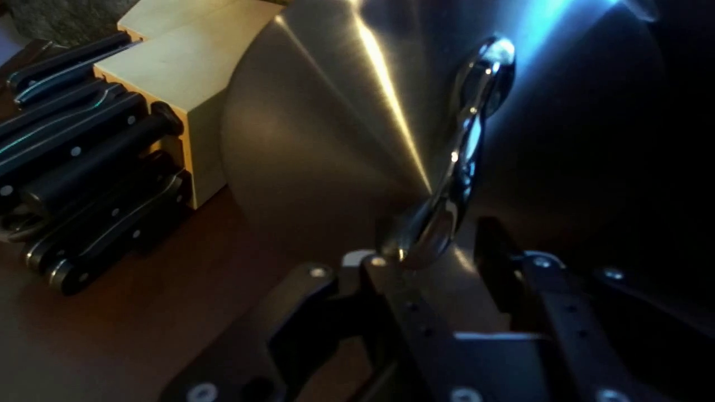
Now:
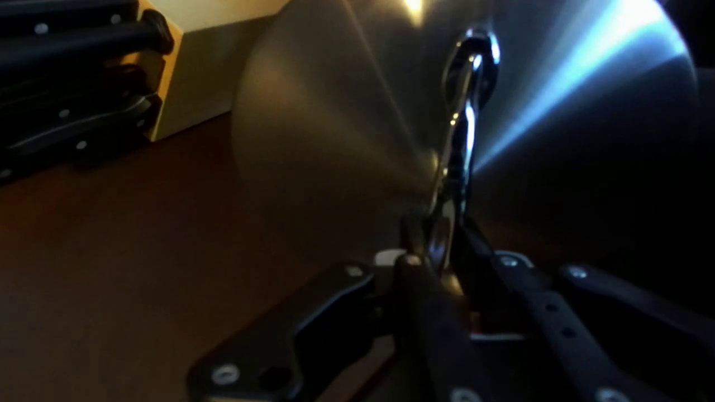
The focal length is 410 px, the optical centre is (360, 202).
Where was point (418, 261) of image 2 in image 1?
on the gripper
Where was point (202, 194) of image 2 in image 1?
[249, 242]
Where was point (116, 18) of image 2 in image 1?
[131, 119]
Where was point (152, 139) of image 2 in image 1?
[195, 207]
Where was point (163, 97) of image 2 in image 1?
[190, 170]
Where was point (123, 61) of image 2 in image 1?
[151, 150]
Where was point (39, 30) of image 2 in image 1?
[75, 153]
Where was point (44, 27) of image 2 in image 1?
[78, 149]
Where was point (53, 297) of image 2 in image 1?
[150, 367]
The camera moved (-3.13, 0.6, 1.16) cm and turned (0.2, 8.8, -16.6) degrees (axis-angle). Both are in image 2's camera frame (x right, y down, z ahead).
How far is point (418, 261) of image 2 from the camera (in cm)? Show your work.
Match in image 1: it moves with the camera, so can't triangulate
Depth by eye ≈ 12.5 cm
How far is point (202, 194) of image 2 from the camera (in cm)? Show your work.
Match in image 1: (249, 242)
Lens distortion: small
Without the rotation = (249, 242) rotated by (-0.2, -8.8, 16.6) degrees = (171, 201)
Shift in x = 171 − 202 = -31 px
Pixels from centre = 171 − 360 = -189 px
Depth = (focal length × move right − pixels from centre × move ahead) / shift = (410 × (-3.13) − (-189) × 1.16) / (-31) = (-1283.3 − (-219.24)) / (-31) = -1064.06 / (-31) = 34.3 cm
